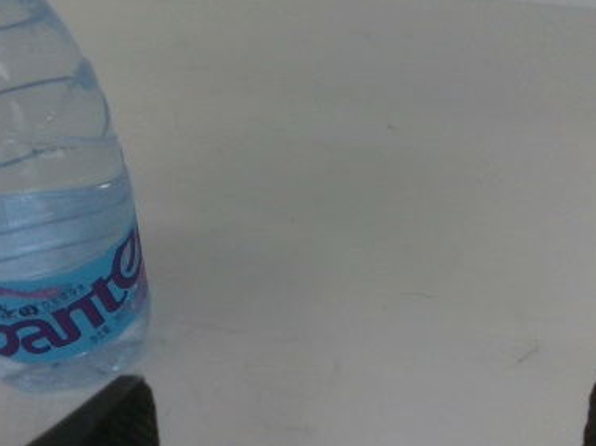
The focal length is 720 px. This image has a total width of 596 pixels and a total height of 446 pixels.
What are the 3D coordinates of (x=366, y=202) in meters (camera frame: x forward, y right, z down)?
(0.364, 0.035, -0.011)

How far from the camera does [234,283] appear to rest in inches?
12.51

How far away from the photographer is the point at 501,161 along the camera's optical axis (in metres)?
0.395

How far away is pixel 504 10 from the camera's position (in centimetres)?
55.9

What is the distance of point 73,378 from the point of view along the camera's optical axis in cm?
26.5

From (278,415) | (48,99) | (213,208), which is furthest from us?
(213,208)

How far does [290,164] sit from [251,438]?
174 mm

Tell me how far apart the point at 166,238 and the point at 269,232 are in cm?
4.8

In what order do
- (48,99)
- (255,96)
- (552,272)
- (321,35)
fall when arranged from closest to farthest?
1. (48,99)
2. (552,272)
3. (255,96)
4. (321,35)

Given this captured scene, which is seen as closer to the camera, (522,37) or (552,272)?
(552,272)

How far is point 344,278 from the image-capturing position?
12.58 inches

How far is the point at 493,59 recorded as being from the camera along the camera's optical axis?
0.492 meters

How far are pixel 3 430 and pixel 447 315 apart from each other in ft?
0.574

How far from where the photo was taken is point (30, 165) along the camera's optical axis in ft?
0.698

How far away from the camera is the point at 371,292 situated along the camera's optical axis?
1.024ft

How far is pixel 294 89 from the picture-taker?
0.454 metres

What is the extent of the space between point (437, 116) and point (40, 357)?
0.273 metres

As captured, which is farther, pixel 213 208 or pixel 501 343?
pixel 213 208

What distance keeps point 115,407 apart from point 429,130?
1.123ft

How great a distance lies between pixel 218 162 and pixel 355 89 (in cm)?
11.5

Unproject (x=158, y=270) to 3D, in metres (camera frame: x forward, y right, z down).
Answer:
(0.324, -0.062, 0.021)

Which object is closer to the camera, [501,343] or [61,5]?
[501,343]

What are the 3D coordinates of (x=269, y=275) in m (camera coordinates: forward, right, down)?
(0.321, -0.013, 0.023)
